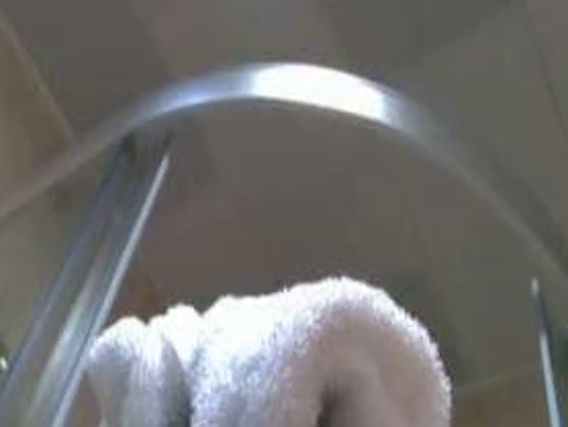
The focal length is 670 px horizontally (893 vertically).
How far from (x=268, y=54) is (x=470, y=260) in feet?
1.609

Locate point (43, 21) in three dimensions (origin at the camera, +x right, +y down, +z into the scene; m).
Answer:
(-0.481, -0.288, 1.284)

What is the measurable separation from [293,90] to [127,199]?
234 mm

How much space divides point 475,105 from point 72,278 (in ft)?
2.495

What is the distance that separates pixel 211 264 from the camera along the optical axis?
145.0cm

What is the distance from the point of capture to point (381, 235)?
134.0cm

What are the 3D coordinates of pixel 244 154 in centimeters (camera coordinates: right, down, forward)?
(-8.3, -8.7, 131.3)

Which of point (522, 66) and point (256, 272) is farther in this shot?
point (256, 272)

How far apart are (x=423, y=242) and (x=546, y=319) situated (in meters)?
0.427

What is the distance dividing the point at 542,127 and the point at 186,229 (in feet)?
2.285

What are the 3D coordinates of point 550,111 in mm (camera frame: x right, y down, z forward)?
(442, -129, 1185)

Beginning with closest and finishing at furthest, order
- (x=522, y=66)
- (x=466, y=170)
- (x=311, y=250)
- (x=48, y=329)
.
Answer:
(x=48, y=329), (x=466, y=170), (x=522, y=66), (x=311, y=250)

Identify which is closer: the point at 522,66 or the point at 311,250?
the point at 522,66

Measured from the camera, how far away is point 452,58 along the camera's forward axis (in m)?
1.177

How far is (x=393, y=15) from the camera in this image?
116.2 cm

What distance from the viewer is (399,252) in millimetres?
1348

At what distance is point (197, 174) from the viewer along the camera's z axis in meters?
1.352

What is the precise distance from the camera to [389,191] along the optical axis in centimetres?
129.3

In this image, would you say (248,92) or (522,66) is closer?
(248,92)

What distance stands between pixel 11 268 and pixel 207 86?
47.1cm

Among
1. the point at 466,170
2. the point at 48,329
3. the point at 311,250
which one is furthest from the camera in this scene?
the point at 311,250

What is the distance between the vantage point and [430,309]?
4.571ft

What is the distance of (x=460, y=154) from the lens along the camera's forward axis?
84.7 cm
